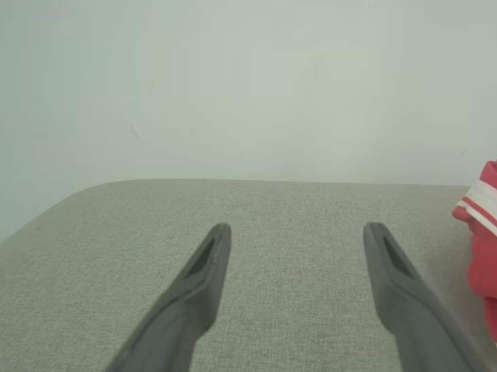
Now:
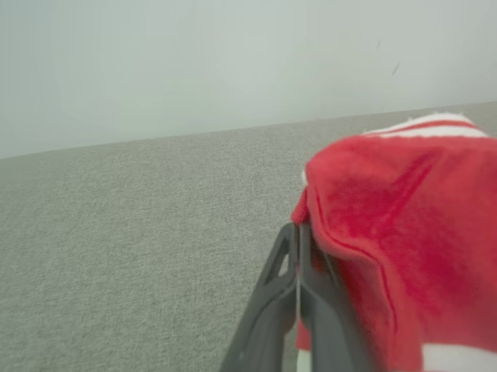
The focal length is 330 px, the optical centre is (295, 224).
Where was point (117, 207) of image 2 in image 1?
[243, 218]
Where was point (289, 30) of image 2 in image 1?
[375, 115]
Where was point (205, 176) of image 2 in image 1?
[301, 208]
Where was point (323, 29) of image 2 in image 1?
[402, 117]
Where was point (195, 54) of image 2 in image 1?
[301, 125]
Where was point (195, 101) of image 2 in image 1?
[295, 158]
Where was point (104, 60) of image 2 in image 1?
[238, 122]
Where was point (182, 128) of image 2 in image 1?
[281, 177]
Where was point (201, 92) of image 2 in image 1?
[300, 152]
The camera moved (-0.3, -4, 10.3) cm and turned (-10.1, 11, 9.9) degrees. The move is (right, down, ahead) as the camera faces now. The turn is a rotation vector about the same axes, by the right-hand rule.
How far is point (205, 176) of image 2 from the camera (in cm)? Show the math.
In image 1: (301, 208)
Lens distortion: small
With the camera's turn undone = (301, 208) rotated by (10.1, -11, -9.9) degrees = (228, 153)
Disparity in x = 228 - 205 = 23 px
Pixels from centre = 228 - 295 = -67 px
Depth = (focal length * move right - pixels from centre * move ahead) / disparity = (330 * (-0.3) - (-67) * 10.3) / 23 = (-99 - (-690.1)) / 23 = 591.1 / 23 = 25.7 cm
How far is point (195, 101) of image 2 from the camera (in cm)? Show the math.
In image 1: (295, 158)
Lens distortion: small
With the camera's turn undone = (295, 158) rotated by (10.1, -11, -9.9) degrees = (212, 99)
Disparity in x = 212 - 195 = 17 px
Pixels from centre = 212 - 295 = -83 px
Depth = (focal length * move right - pixels from centre * move ahead) / disparity = (330 * (-0.3) - (-83) * 10.3) / 17 = (-99 - (-854.9)) / 17 = 755.9 / 17 = 44.5 cm
